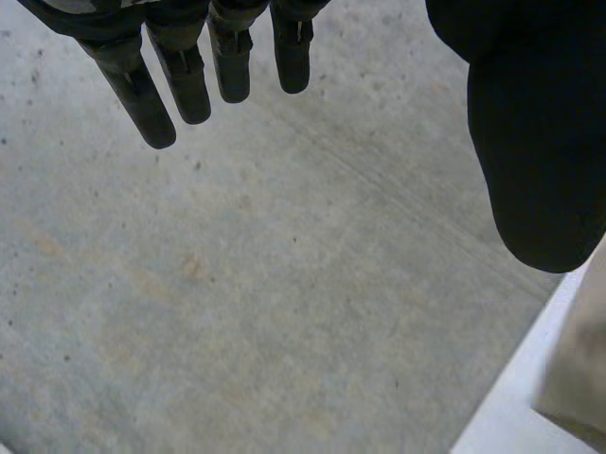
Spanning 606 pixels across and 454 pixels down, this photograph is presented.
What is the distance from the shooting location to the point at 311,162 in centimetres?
51.8

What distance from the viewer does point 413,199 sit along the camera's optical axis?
19.97 inches

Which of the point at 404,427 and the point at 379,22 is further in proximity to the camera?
the point at 379,22

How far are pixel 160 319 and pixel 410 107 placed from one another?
452mm

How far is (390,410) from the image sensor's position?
0.47 m

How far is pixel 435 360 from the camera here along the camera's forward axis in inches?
18.85

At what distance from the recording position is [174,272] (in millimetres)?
502

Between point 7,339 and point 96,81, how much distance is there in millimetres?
381

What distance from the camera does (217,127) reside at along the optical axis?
1.732ft

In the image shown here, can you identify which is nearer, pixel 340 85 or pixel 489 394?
pixel 489 394

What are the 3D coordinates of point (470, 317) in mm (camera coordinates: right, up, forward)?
(218, -114, 485)

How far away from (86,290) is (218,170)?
0.24m

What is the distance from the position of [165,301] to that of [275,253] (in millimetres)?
160

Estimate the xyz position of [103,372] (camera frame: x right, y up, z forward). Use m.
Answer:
(-0.265, -0.188, 0.488)

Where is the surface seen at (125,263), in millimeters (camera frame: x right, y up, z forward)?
(-244, -46, 506)

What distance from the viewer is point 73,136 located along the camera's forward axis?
1.745 feet

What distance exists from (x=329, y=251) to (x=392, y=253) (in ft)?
0.28

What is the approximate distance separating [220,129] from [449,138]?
1.058 ft

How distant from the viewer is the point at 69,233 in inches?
20.22

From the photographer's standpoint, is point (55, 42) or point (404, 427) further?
point (55, 42)

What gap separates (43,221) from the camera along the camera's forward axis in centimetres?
51.7
